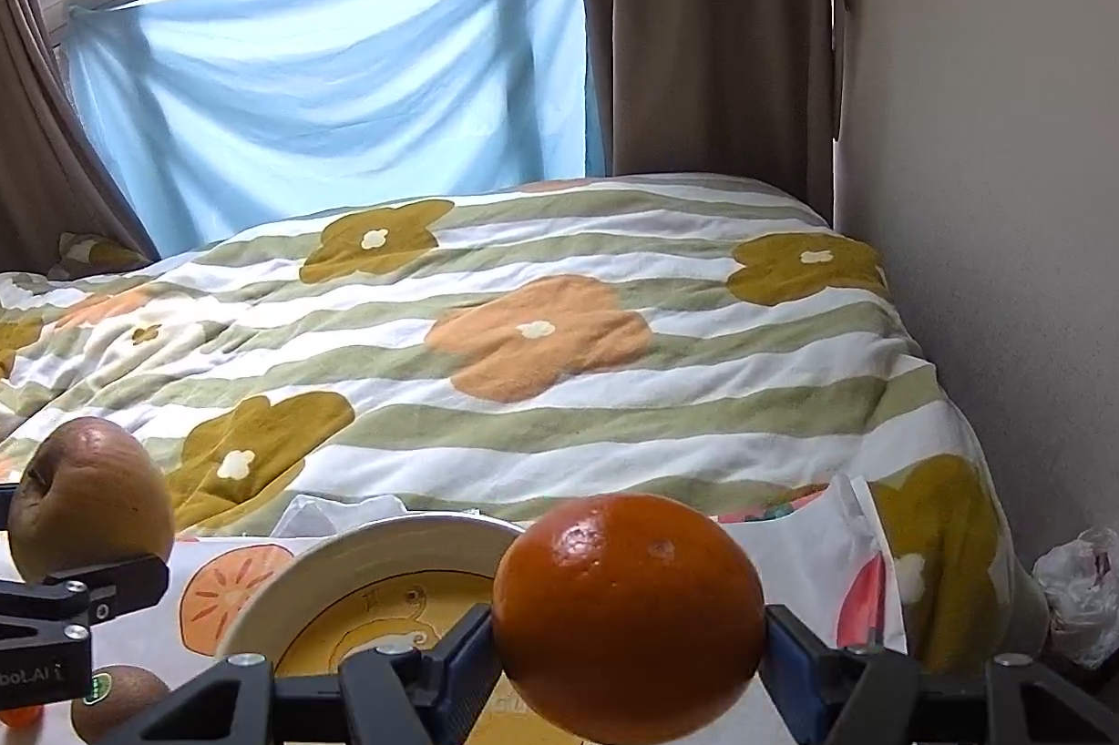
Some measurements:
Horizontal move in the image needed to bring the white plastic bag at column 1095, row 580 to the kiwi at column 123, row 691: left.
Measured against the kiwi, the orange at column 624, row 605 falls to the right in the image.
the depth move for the white plastic bag at column 1095, row 580 to reach the orange at column 624, row 605, relative to the camera, is closer
versus the white plastic bag at column 1095, row 580, the kiwi in camera depth: closer
